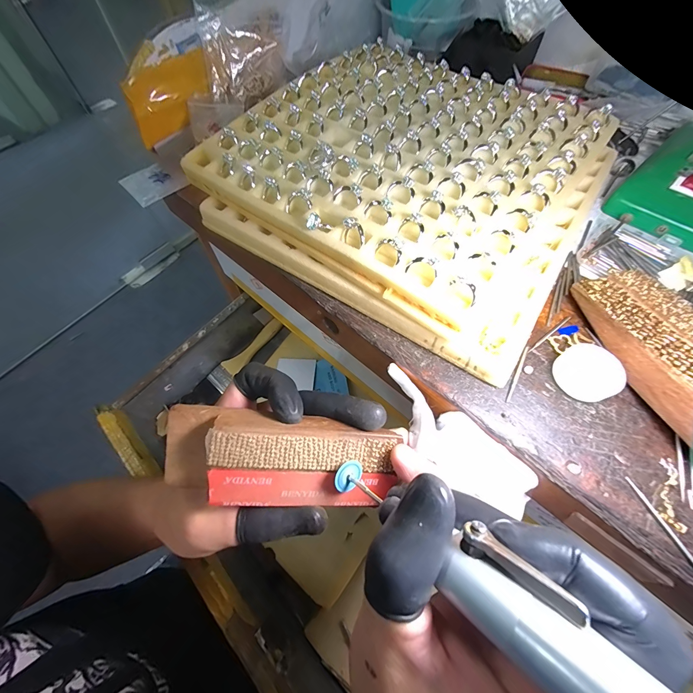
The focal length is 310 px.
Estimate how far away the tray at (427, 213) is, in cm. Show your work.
Edge pixels: (189, 153), (534, 328)
True size ~ 31.8 cm
Size in the image = sqrt((534 - 189)**2 + (328 - 153)**2) = 387 px
Depth = focal length * true size / size in the image = 310 * 31.8 / 387 = 25.5 cm
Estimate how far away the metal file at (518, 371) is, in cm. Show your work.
Edge pixels: (528, 347), (505, 402)
True size ~ 3.7 cm
Size in the image = sqrt((528 - 505)**2 + (402 - 347)**2) = 60 px
Depth = focal length * true size / size in the image = 310 * 3.7 / 60 = 19.1 cm
